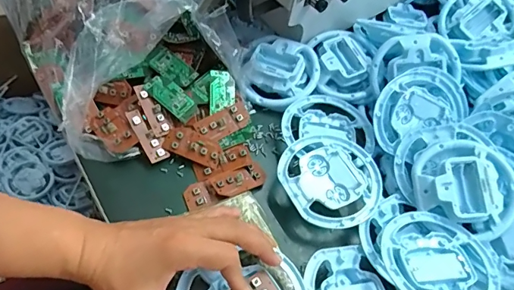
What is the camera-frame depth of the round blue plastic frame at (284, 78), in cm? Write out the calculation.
Edge pixels: (240, 71), (320, 71)
True size across the view ≈ 9.9 cm
Apparent size = 320 − 240 = 80 px
Focal length ≈ 430 px
Distance = focal length × true size / apparent size = 430 × 9.9 / 80 = 53.2 cm
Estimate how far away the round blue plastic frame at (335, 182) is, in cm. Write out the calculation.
Edge pixels: (279, 180), (382, 180)
True size across the view ≈ 10.7 cm
Apparent size = 382 − 279 = 103 px
Distance = focal length × true size / apparent size = 430 × 10.7 / 103 = 44.7 cm
